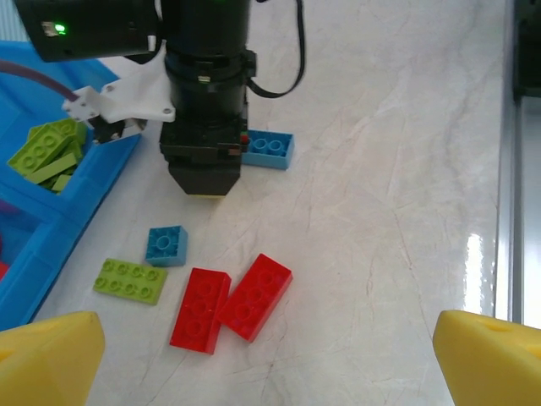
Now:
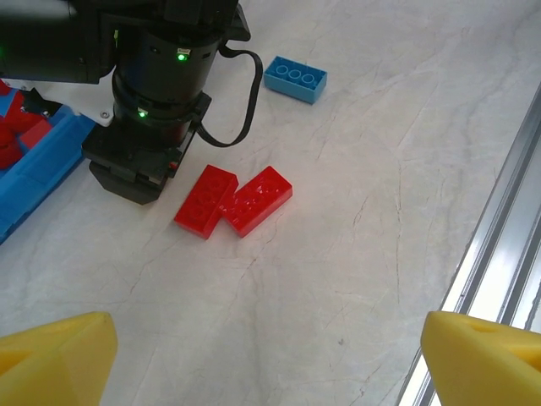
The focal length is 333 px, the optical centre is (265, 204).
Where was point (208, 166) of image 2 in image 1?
[193, 269]
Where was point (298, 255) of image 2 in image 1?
[318, 346]
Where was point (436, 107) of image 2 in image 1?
[412, 143]
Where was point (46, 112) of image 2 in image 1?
moved
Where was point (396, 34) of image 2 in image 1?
[349, 77]
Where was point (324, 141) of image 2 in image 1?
[309, 207]
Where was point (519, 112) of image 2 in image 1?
[493, 130]
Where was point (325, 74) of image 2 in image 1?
[291, 136]
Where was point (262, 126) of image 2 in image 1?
[240, 205]
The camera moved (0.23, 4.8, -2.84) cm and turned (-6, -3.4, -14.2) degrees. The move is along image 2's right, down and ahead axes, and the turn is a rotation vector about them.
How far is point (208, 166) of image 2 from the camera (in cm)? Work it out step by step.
In image 1: (193, 269)
Lens distortion: small
Without the rotation = (193, 269) rotated by (6, 3.4, 14.2) degrees = (205, 217)
Shift in y = 217 - 166 = 51 px
Pixels from centre = 217 - 204 = 13 px
Depth = (focal length * move down - pixels from centre * move ahead) / shift = (333 * 4.8 - 13 * (-2.84)) / 51 = (1598.4 - (-36.92)) / 51 = 1635.32 / 51 = 32.1 cm
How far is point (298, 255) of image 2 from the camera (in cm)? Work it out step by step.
In image 1: (318, 346)
Lens distortion: small
Without the rotation = (318, 346) rotated by (6, 3.4, 14.2) degrees = (304, 318)
Shift in y = 318 - 255 = 63 px
Pixels from centre = 318 - 204 = 114 px
Depth = (focal length * move down - pixels from centre * move ahead) / shift = (333 * 4.8 - 114 * (-2.84)) / 63 = (1598.4 - (-323.76)) / 63 = 1922.16 / 63 = 30.5 cm
